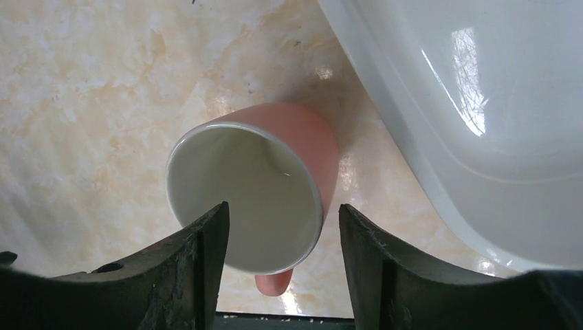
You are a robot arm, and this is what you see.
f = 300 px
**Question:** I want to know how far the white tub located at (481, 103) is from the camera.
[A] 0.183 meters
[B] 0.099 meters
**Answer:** [A] 0.183 meters

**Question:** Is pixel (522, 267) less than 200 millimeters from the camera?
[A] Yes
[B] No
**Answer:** [A] Yes

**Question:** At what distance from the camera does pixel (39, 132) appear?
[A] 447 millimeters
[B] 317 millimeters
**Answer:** [B] 317 millimeters

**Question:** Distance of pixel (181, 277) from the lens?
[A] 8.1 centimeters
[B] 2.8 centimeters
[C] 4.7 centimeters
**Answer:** [A] 8.1 centimeters

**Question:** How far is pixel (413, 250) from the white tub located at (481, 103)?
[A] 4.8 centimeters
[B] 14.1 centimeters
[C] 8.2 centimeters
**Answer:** [B] 14.1 centimeters

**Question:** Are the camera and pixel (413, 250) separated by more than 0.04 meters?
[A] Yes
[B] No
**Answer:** [A] Yes

